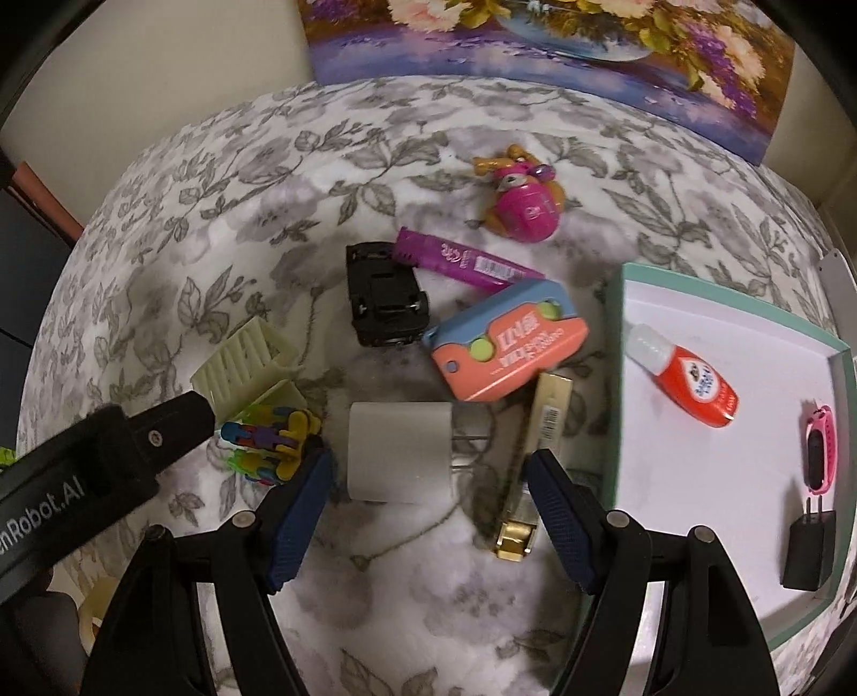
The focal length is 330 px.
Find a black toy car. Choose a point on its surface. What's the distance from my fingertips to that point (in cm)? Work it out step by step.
Where the fingertips would meet: pixel (429, 458), depth ~ 12.9 cm
Black toy car: pixel (388, 300), depth ~ 13.7 cm
Forward = object depth - fingertip depth = 13.7 - 12.9 = 0.8 cm
Right of the fingertips ~ -1.7 cm
Down from the fingertips ~ -6.5 cm
Distance = sqrt(forward**2 + right**2 + down**2) = sqrt(0.8**2 + (-1.7)**2 + (-6.5)**2) = 6.8 cm
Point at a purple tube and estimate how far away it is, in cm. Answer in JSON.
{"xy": [459, 262], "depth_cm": 15.5}
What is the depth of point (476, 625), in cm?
11.9
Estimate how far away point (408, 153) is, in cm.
20.2
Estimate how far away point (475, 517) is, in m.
0.136
